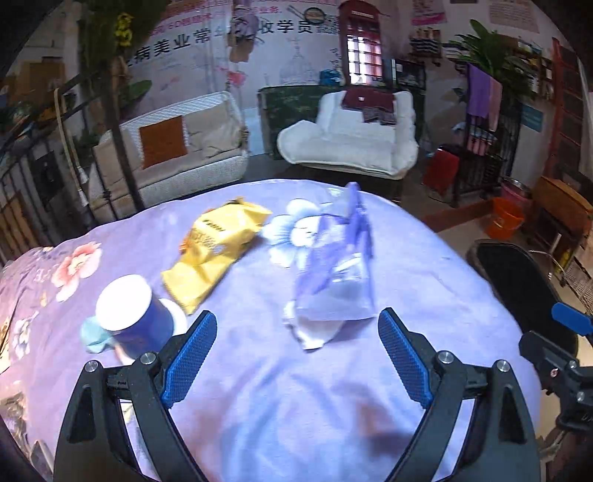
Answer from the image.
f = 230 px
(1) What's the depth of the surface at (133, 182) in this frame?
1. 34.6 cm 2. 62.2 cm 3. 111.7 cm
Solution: 2
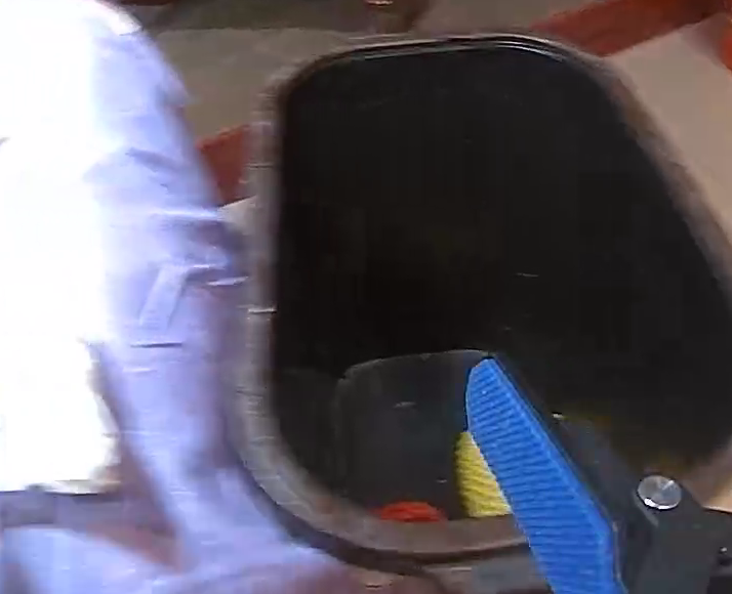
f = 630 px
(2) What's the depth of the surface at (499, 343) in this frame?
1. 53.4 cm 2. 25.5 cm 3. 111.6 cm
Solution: 1
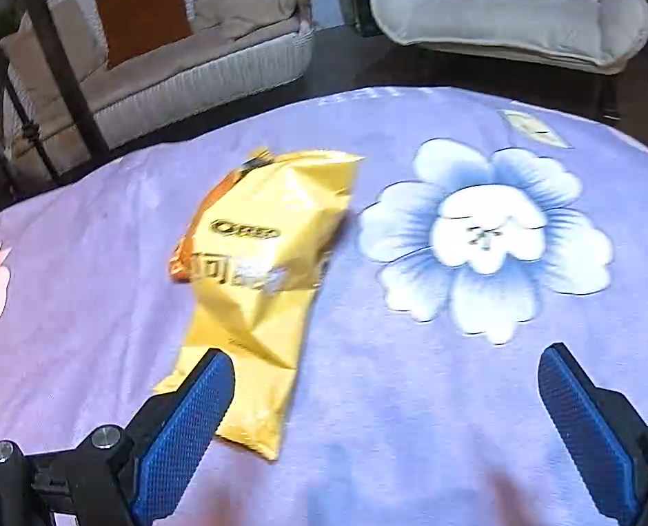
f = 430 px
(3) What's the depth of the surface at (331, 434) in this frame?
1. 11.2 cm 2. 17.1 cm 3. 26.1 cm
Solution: 2
